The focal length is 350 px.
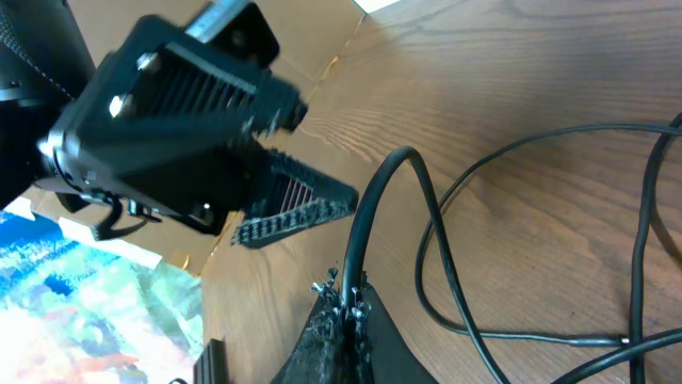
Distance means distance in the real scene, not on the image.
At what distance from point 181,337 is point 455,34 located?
96.2cm

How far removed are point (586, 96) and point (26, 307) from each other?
1085 mm

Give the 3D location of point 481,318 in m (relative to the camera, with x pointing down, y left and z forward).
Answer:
(0.093, -0.104, 0.251)

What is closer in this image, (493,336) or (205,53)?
(205,53)

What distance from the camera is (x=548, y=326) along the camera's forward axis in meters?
0.214

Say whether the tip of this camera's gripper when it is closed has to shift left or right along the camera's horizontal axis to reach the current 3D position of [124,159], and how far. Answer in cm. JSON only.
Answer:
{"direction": "left", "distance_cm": 7.5}

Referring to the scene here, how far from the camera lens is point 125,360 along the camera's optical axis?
34.62 inches

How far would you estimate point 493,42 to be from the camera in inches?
15.72

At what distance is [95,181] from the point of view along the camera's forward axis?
0.133 m

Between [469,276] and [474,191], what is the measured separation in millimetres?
81

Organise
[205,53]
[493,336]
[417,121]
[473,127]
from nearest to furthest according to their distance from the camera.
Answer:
[205,53], [493,336], [473,127], [417,121]

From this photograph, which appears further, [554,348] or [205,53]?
[554,348]

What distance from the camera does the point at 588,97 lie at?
10.58 inches

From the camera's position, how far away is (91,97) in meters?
0.123

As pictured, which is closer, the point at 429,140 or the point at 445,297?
the point at 445,297

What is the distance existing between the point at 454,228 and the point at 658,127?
155mm

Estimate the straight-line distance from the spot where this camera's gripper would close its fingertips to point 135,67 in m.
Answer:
0.116

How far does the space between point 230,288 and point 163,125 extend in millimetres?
611

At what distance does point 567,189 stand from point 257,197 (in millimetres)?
218

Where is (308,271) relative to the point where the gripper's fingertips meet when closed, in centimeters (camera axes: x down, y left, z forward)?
(7.6, 4.0, 38.1)

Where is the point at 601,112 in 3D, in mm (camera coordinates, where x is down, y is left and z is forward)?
(-58, -196, 254)

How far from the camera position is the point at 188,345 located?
93.8 centimetres

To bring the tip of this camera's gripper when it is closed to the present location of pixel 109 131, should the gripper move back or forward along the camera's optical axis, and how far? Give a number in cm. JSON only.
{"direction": "forward", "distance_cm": 2.3}

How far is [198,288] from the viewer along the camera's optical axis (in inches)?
36.72

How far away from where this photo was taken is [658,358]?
6.70 inches

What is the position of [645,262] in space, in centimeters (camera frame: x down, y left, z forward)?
(4.1, -17.2, 19.2)

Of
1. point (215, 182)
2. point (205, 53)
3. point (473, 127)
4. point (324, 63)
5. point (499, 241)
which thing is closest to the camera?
point (205, 53)
